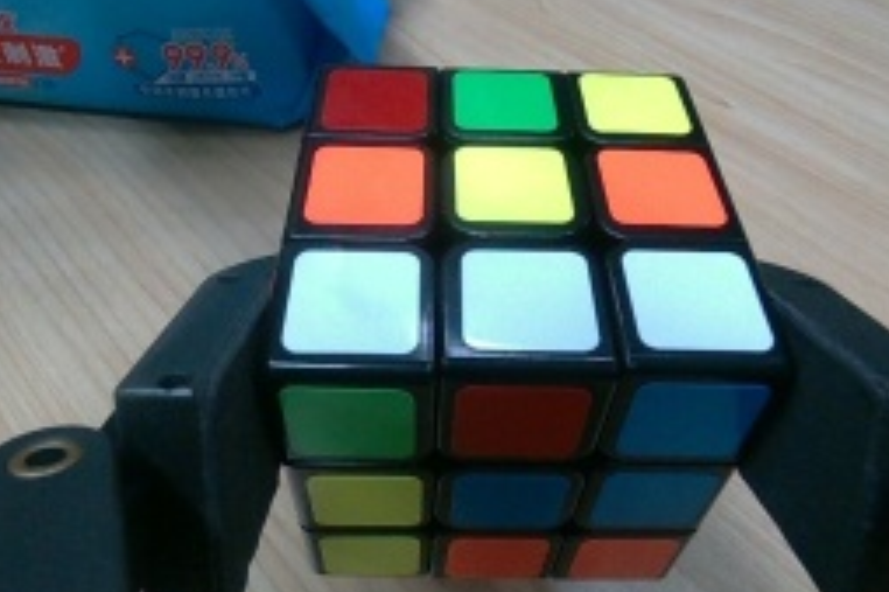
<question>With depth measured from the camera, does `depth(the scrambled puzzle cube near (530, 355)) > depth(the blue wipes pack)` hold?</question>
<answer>no</answer>
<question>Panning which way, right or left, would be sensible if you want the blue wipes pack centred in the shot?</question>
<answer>left</answer>
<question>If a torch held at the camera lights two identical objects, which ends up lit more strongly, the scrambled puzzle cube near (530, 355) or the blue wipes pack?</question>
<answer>the scrambled puzzle cube</answer>
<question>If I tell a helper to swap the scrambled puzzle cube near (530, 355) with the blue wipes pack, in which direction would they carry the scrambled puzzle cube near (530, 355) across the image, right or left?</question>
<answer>left</answer>
